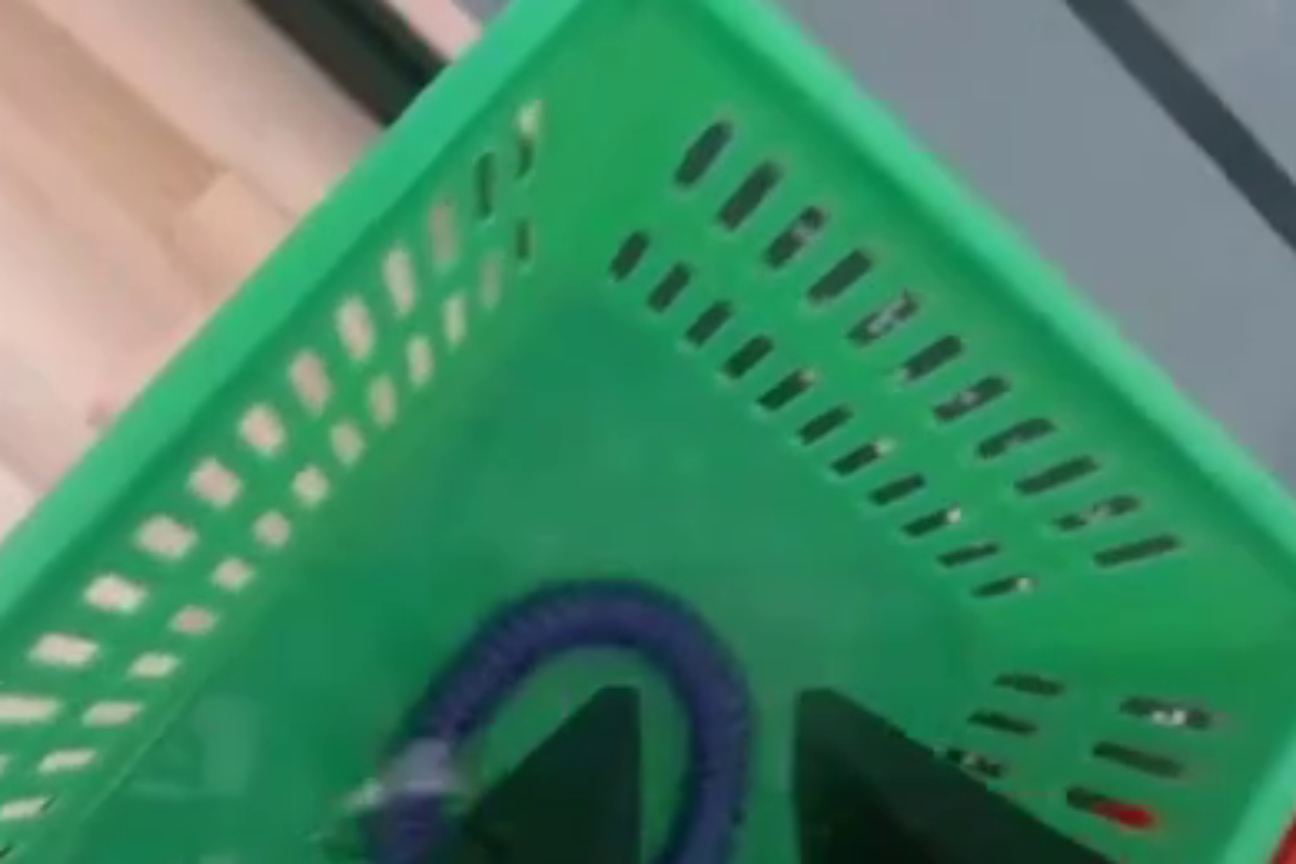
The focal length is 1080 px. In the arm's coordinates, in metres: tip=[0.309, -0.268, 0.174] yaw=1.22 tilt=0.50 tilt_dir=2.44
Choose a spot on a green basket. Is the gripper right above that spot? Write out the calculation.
Green basket: at (975, 540)
Spot straight below the gripper: (645, 706)
Gap right in the picture ≈ 0.044 m
Gap up in the picture ≈ 0.023 m
Picture right, in the arm's axes = (cos(yaw), sin(yaw)) = (cos(1.22), sin(1.22)) = (0.344, 0.939)
Picture up, in the arm's axes = (-sin(yaw), cos(yaw)) = (-0.939, 0.344)
Move = gap right × picture right + gap up × picture up = 0.044 × (0.344, 0.939) + 0.023 × (-0.939, 0.344) = (-0.006, 0.049) m
Goal = tip + move = (0.309, -0.268) + (-0.006, 0.049) = (0.303, -0.219) m
Distance to move = √((-0.006)² + 0.049²) = 0.049 m
Lined up (within 0.02 m)? 0.049 ≥ 0.02, so no
